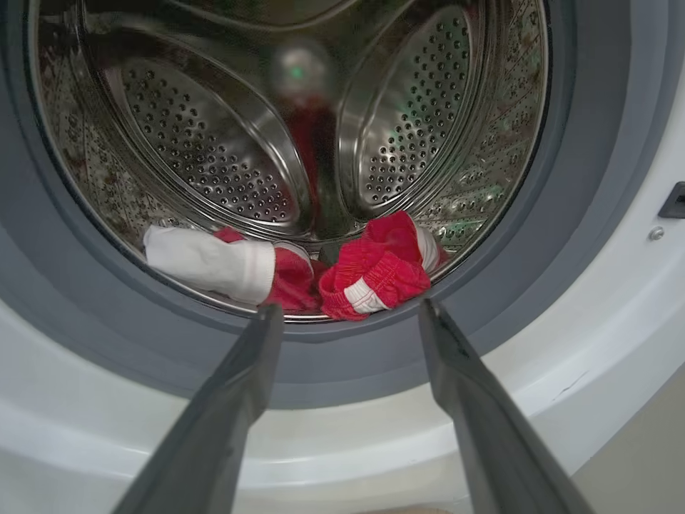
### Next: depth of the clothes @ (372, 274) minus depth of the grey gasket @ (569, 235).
8.2 cm

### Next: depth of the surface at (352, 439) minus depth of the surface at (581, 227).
9.4 cm

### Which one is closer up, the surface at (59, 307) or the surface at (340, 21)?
The surface at (59, 307)

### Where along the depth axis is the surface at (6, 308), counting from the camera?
15.7 cm

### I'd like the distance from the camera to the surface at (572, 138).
17.6 cm

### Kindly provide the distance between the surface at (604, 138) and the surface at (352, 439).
25.6 cm

